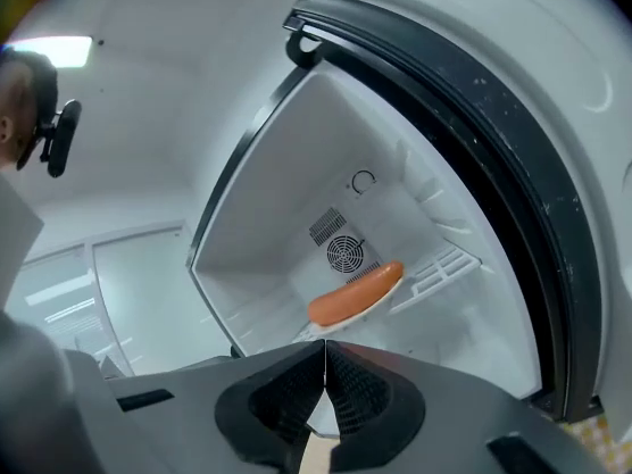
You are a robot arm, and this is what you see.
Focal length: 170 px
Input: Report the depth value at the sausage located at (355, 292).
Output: 21.9 centimeters.
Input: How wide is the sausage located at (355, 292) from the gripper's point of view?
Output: 4.0 centimeters.
